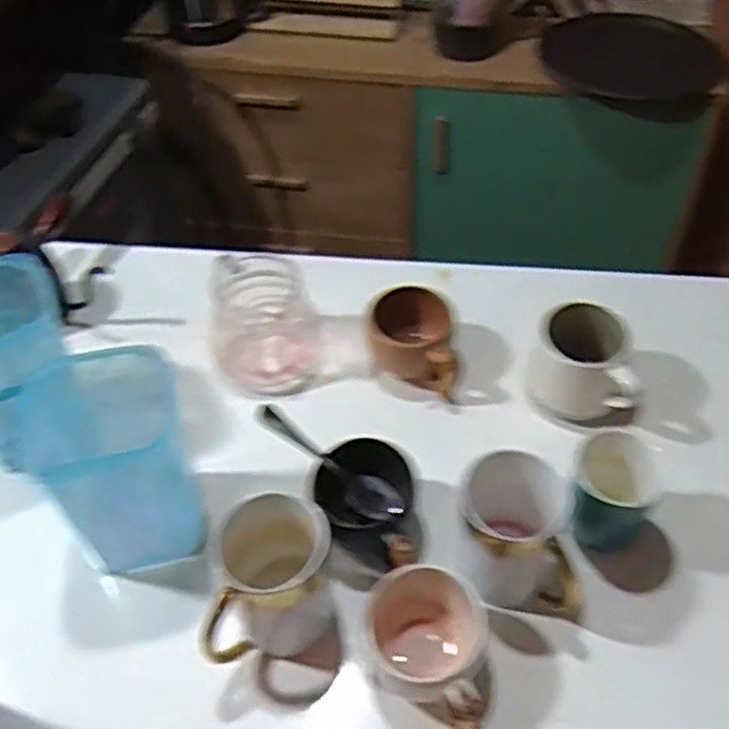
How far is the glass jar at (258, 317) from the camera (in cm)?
69.7
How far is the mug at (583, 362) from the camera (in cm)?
66.2
